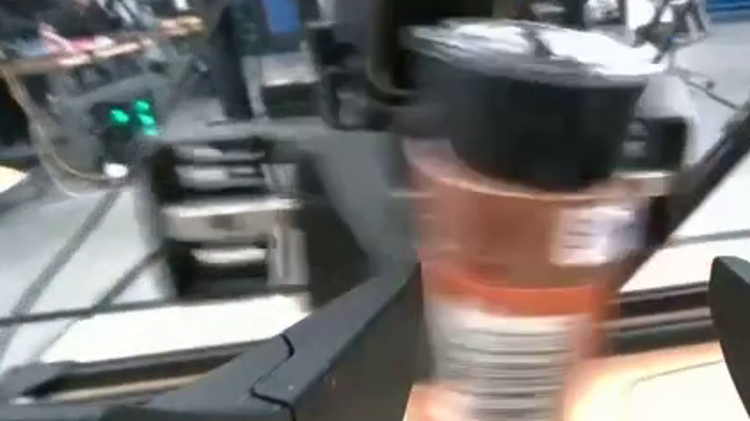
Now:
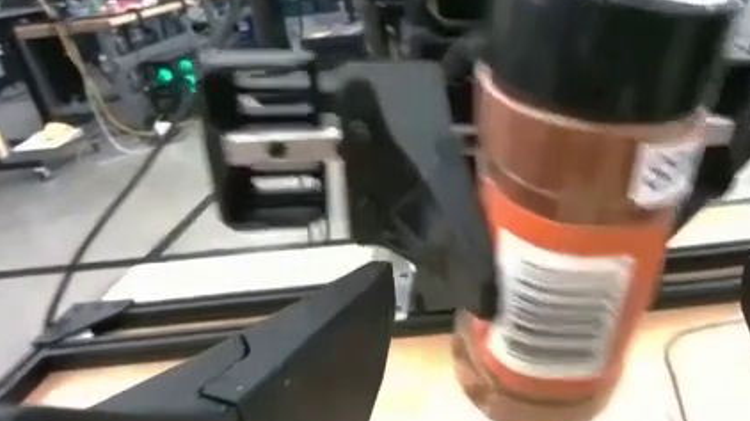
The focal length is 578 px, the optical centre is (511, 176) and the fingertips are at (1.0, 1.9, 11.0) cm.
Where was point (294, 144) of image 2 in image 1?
[239, 216]
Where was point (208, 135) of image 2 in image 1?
[151, 206]
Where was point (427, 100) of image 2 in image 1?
[375, 169]
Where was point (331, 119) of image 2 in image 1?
[280, 190]
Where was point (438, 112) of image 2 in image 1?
[387, 181]
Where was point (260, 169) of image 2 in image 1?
[203, 242]
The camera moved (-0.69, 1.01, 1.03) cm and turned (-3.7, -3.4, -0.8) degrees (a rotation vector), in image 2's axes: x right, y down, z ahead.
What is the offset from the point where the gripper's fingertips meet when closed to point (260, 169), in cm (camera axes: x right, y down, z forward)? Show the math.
Match in image 1: (203, 242)
Lens distortion: small
With the camera's turn undone = (203, 242) rotated by (3.7, 3.4, 0.8) degrees = (247, 199)
Disparity in y = 199 - 169 = 30 px
Pixels from centre = 199 - 176 = 23 px
Depth = (focal length * move down - pixels from centre * move ahead) / disparity = (578 * 1.01 - 23 * 1.03) / 30 = (583.78 - 23.69) / 30 = 560.09 / 30 = 18.7 cm
Right of the camera = (x - centre x) * depth / focal length = (260 - 511) * 18.7 / 578 = -8.1 cm
Down from the camera = (y - centre y) * depth / focal length = (169 - 176) * 18.7 / 578 = -0.2 cm
Offset = (right, down, depth) - fingertips = (-8.1, -0.2, 18.7) - (1.0, 1.9, 11.0) = (-9.1, -2.1, 7.7) cm
If I closed now, would that point be between the fingertips? no
